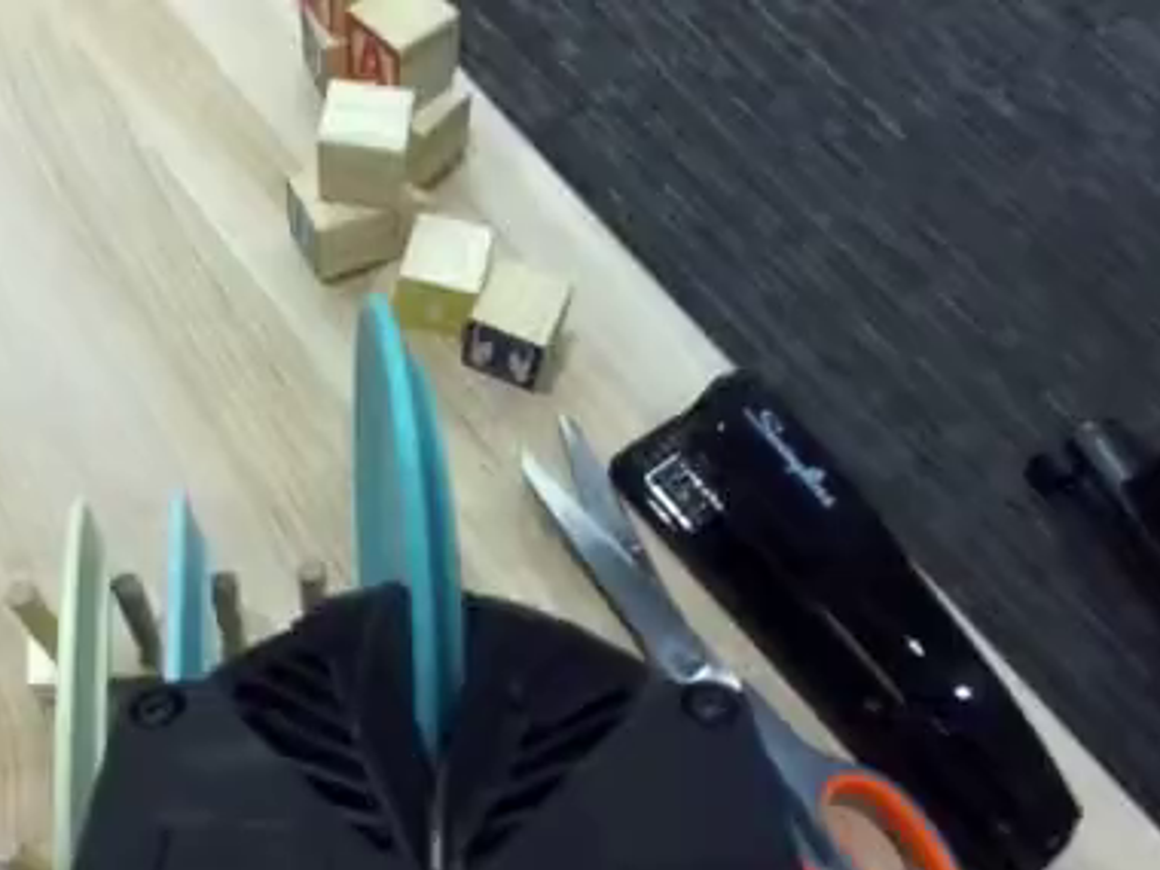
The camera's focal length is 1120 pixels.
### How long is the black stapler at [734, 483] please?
0.169 m

